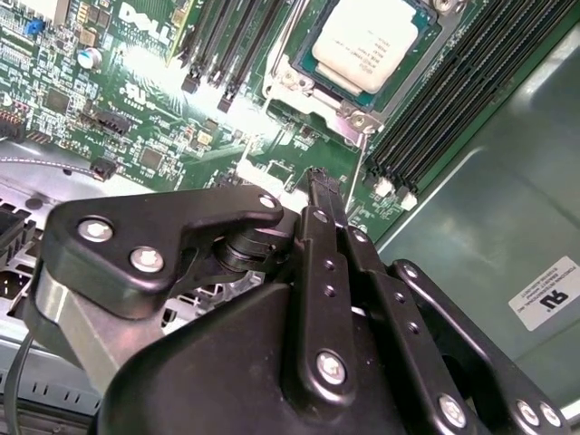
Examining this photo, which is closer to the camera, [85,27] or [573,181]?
[573,181]

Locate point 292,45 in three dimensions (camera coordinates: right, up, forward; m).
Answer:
(0.002, 0.087, 0.185)

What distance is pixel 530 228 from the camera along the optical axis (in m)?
0.160

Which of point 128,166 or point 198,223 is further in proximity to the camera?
point 128,166

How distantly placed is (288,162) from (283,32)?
7.4 centimetres

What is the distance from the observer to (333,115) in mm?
199

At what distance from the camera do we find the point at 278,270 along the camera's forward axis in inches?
4.77

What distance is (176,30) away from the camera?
0.182 metres

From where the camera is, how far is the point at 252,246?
4.45 inches

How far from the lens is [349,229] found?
0.432 feet

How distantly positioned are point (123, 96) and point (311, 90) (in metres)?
0.105

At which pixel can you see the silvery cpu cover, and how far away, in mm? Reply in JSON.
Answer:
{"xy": [303, 90], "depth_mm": 195}

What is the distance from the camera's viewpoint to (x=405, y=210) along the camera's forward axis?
24.5 centimetres

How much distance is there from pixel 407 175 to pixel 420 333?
155 millimetres

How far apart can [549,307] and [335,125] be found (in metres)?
0.129

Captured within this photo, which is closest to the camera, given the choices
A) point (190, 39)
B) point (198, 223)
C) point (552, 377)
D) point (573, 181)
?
point (198, 223)

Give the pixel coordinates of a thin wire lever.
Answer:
(360, 163)

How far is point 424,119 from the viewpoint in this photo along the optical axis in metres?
0.207

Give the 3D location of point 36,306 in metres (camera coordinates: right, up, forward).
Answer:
(-0.056, -0.020, 0.078)
